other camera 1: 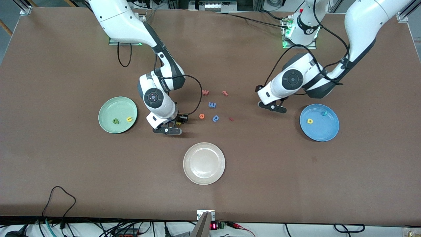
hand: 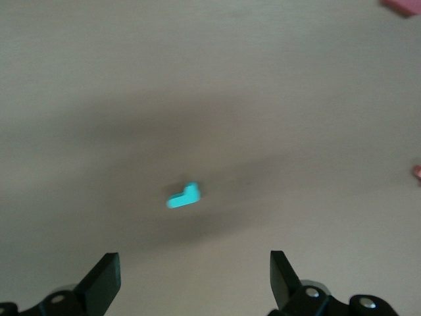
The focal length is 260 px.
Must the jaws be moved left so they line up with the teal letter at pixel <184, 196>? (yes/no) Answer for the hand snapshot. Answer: Yes
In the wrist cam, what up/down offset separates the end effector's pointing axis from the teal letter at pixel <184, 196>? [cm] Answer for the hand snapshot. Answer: up: 2.8
